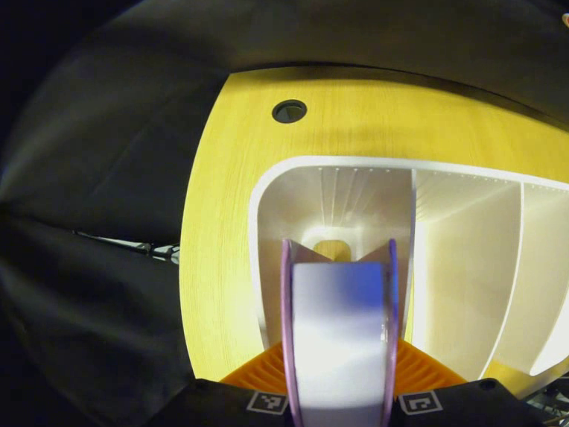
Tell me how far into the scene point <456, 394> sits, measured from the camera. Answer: The camera is 4.4 cm from point <456, 394>.
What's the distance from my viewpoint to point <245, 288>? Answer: I'd say 30.0 cm.
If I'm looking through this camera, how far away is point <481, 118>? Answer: 32.2 cm from the camera.
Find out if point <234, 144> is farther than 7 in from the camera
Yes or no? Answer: Yes.
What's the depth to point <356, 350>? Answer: Close to 6.9 cm.
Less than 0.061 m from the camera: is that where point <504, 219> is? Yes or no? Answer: No.
